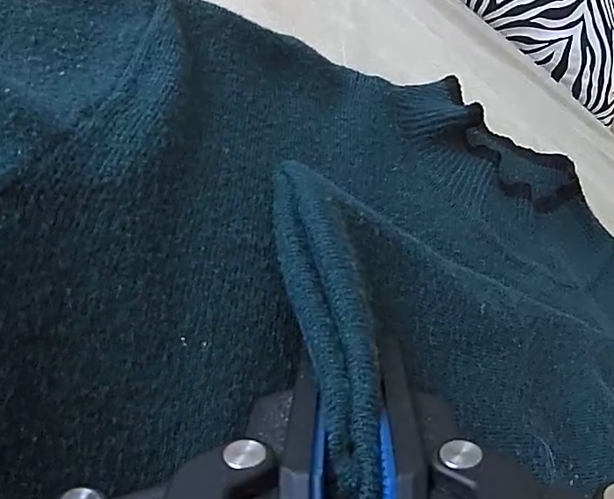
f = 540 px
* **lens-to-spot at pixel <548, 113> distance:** 18.6 inches
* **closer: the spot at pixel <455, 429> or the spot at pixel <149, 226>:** The spot at pixel <455, 429>
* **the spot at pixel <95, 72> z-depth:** 5.2 inches
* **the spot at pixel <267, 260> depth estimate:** 5.4 inches
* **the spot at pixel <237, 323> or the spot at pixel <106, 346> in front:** The spot at pixel <106, 346>
